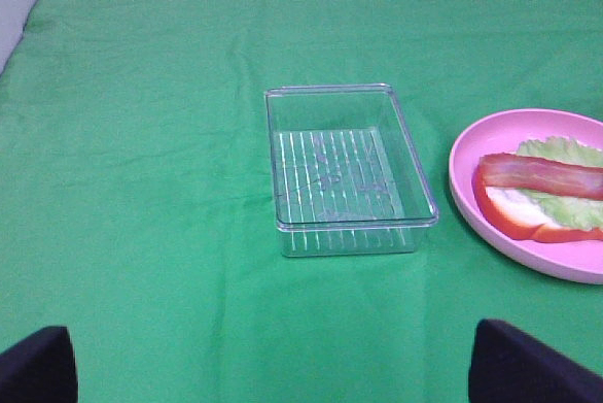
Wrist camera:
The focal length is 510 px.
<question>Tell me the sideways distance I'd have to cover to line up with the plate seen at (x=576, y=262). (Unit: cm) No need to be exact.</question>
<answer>26cm to the right</answer>
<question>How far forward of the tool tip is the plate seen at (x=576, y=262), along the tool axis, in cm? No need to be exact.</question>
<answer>29cm</answer>
